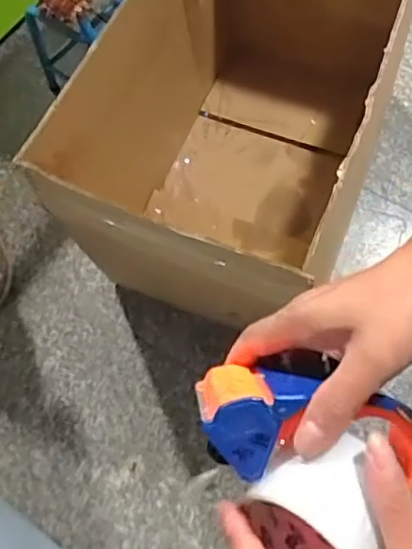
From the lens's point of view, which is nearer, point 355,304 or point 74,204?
point 355,304

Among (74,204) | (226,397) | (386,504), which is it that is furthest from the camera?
(74,204)

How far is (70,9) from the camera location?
1.11m

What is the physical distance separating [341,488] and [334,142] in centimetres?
126.5

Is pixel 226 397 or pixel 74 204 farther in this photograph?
pixel 74 204

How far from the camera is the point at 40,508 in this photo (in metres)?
1.36

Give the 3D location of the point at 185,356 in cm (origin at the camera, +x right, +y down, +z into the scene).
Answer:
(-3.8, 16.9, 137.4)

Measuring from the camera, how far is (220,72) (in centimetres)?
150.5

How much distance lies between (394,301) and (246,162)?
3.888ft

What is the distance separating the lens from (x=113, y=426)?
138.1 centimetres

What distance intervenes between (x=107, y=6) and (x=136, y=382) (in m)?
0.81

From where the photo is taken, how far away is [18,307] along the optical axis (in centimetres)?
147.3

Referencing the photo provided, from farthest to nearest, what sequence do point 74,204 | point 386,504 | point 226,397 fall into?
1. point 74,204
2. point 226,397
3. point 386,504

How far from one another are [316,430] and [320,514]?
3.9cm

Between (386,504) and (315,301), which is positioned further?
(315,301)

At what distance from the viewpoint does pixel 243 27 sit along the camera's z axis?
137.1cm

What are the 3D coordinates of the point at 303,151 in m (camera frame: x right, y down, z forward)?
(0.257, -0.327, 1.483)

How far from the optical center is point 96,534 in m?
1.33

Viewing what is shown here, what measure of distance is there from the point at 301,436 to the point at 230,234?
3.619ft

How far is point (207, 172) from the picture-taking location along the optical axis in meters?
1.48

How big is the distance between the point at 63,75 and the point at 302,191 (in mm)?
715

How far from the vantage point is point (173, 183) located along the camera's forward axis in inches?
57.66

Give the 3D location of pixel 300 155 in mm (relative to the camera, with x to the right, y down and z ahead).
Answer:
(249, -317, 1486)
